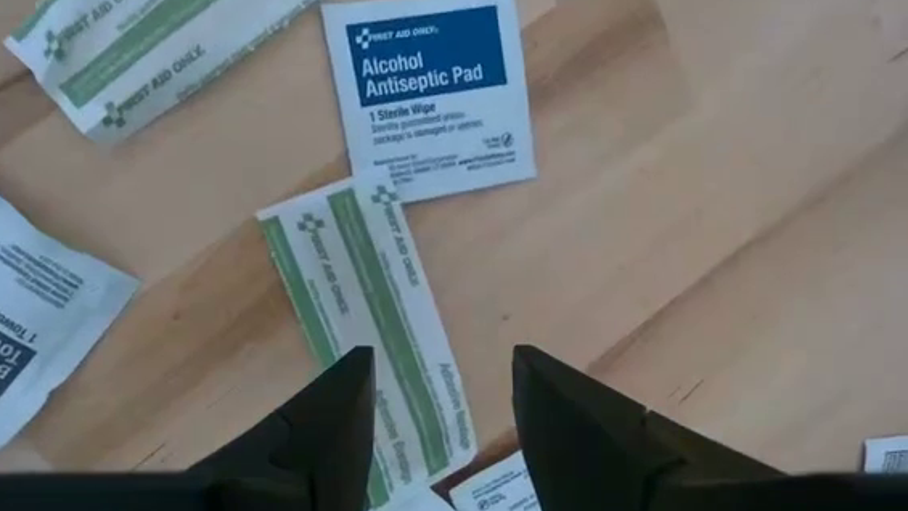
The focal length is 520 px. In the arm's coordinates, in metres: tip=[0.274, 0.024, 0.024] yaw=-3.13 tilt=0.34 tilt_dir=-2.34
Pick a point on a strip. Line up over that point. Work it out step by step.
Strip: pixel (372, 317)
Where the gripper would land: (407, 340)
Error right in the picture ≈ -0.009 m
Error up in the picture ≈ 0.007 m
Picture right, in the arm's axes = (cos(yaw), sin(yaw)) = (cos(-3.13), sin(-3.13)) = (-1.000, -0.012)
Picture up, in the arm's axes = (-sin(yaw), cos(yaw)) = (0.012, -1.000)
Move = error right * picture right + error up * picture up = -0.009 * (-1.000, -0.012) + 0.007 * (0.012, -1.000) = (0.009, -0.007) m
Goal = tip + move = (0.274, 0.024) + (0.009, -0.007) = (0.283, 0.017) m
Length of the move = sqrt(0.009^2 + (-0.007)^2) = 0.011 m
Lined up already (within 0.02 m)? 0.011 < 0.02, so yes
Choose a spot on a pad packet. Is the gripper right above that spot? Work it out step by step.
Pad packet: pixel (428, 89)
Where the gripper would land: (407, 340)
Error right in the picture ≈ 0.005 m
Error up in the picture ≈ 0.066 m
Picture right, in the arm's axes = (cos(yaw), sin(yaw)) = (cos(-3.13), sin(-3.13)) = (-1.000, -0.012)
Picture up, in the arm's axes = (-sin(yaw), cos(yaw)) = (0.012, -1.000)
Move = error right * picture right + error up * picture up = 0.005 * (-1.000, -0.012) + 0.066 * (0.012, -1.000) = (-0.004, -0.066) m
Goal = tip + move = (0.274, 0.024) + (-0.004, -0.066) = (0.270, -0.042) m
Length of the move = sqrt((-0.004)^2 + (-0.066)^2) = 0.066 m
Lined up (within 0.02 m)? 0.066 >= 0.02, so no
